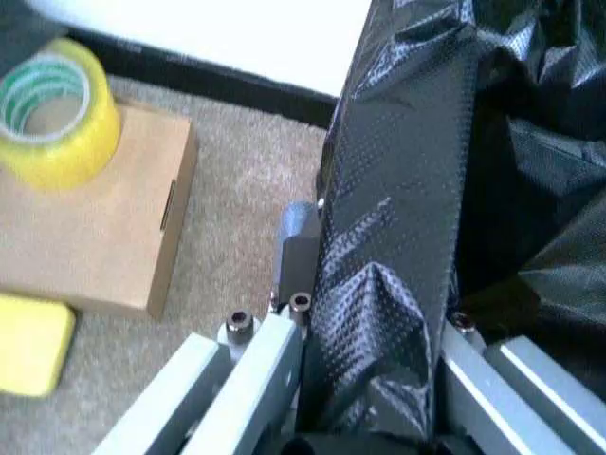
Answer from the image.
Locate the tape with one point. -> (52, 118)
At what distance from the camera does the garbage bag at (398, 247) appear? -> About 66 mm.
